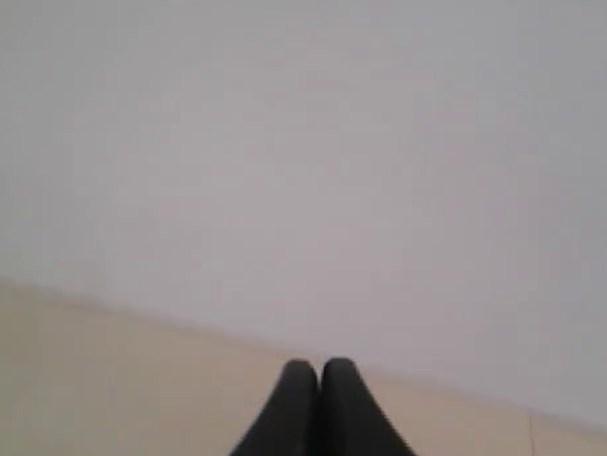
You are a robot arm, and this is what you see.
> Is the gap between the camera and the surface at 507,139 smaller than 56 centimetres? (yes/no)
Yes.
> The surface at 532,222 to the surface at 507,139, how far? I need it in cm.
7.7 centimetres.
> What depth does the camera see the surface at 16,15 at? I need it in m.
0.381 metres.
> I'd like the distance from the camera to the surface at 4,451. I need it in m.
0.486 metres.
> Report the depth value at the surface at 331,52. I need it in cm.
37.4 centimetres.
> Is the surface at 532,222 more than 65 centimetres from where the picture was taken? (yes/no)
No.
